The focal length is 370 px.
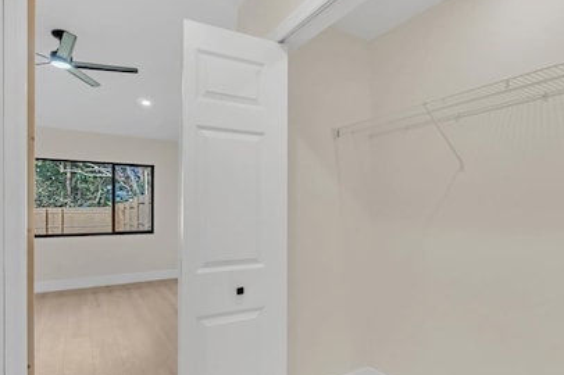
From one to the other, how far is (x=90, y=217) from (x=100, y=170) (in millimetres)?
790

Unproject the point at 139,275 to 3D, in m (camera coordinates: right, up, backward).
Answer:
(-2.38, -1.55, -6.76)

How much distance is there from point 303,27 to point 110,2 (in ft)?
4.85

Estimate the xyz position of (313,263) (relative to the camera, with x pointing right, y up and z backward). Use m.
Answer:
(0.22, -0.50, -2.38)

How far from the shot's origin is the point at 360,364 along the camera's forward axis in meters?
2.50

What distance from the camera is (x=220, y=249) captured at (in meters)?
1.73

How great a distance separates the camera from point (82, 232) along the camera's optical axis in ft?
21.4

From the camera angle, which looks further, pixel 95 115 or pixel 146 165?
pixel 146 165

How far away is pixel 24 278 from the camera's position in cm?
166

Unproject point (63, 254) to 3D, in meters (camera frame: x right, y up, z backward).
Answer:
(-3.29, -1.08, -6.28)

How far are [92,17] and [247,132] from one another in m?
1.72

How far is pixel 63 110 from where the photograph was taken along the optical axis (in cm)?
542

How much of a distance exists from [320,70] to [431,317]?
1.76 metres

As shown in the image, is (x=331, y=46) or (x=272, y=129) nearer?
(x=272, y=129)

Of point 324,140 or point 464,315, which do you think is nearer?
point 464,315

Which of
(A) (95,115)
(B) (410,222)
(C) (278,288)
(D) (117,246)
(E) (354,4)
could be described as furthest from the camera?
(D) (117,246)

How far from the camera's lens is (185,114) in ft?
5.59

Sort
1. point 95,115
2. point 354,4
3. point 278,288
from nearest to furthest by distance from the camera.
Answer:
point 354,4 < point 278,288 < point 95,115

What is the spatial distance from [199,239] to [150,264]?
5.64 metres

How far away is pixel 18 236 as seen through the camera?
1.65 meters

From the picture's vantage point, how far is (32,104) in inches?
72.5

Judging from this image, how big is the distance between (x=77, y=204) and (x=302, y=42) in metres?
5.77

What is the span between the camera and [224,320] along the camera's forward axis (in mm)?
1712
